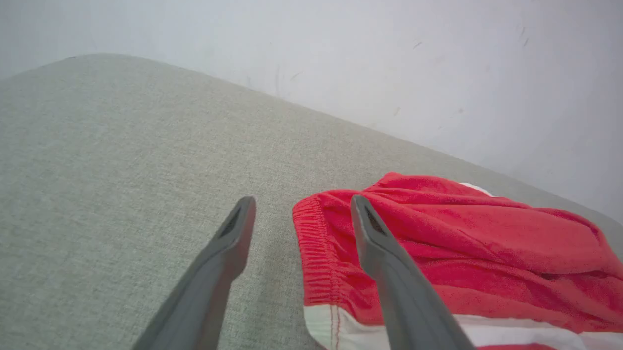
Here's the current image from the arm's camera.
the point at (483, 37) distance to camera ... 0.43 m.
dist the point at (124, 255) to the point at (321, 164) ... 0.18 m.
more remote of the point at (383, 249) and the point at (124, 255) ... The point at (124, 255).
range to the point at (336, 192) ... 0.17 m.
farther target (the point at (206, 87), the point at (167, 52)) ... The point at (167, 52).
